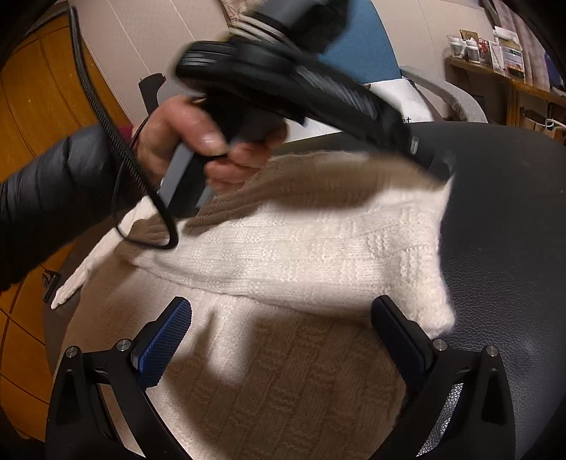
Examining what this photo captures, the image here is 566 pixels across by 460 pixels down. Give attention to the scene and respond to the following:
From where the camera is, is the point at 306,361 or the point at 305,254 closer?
the point at 306,361

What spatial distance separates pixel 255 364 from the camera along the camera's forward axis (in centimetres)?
10.6

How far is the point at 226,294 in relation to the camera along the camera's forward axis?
0.152 metres

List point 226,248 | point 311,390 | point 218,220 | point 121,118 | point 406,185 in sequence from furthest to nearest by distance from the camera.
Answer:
point 121,118
point 218,220
point 226,248
point 406,185
point 311,390

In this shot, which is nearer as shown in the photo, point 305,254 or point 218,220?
point 305,254

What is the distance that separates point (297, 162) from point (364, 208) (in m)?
0.109

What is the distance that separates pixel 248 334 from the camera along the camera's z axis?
122 millimetres

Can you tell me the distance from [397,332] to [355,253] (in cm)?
5.8

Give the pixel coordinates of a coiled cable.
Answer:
[117,148]

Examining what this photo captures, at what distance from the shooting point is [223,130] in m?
0.119

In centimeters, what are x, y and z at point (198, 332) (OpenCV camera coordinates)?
(-5.8, 6.9, 13.5)

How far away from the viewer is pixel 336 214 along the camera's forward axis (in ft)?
0.499

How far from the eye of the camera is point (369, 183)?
0.158 metres

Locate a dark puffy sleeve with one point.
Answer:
[46,198]

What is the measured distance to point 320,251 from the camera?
136mm

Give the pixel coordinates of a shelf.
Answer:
[484,68]

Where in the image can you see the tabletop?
[506, 230]

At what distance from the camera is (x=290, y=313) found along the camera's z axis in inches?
4.81

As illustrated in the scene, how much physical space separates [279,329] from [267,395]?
0.040 meters

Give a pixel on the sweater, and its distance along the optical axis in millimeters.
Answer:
(300, 248), 144 millimeters

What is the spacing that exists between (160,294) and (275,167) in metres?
0.180

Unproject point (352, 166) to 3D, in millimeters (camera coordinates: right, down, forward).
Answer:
(66, -62, 183)
